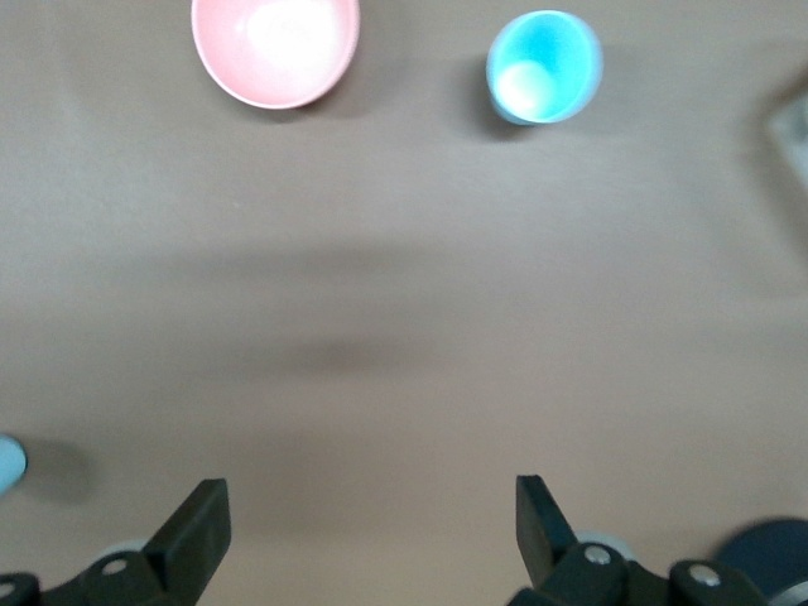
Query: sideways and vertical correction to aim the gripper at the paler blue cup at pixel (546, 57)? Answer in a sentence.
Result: To line the gripper up with the paler blue cup at pixel (546, 57), it should move 5.2 in right and 9.5 in up.
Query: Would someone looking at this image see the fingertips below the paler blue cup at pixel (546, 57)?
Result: Yes.
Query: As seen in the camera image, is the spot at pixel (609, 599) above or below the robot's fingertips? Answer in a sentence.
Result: The spot at pixel (609, 599) appears below the robot's fingertips in the camera image.
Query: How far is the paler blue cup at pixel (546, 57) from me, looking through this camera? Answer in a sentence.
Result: In camera coordinates, the paler blue cup at pixel (546, 57) has a depth of 16.5 in.
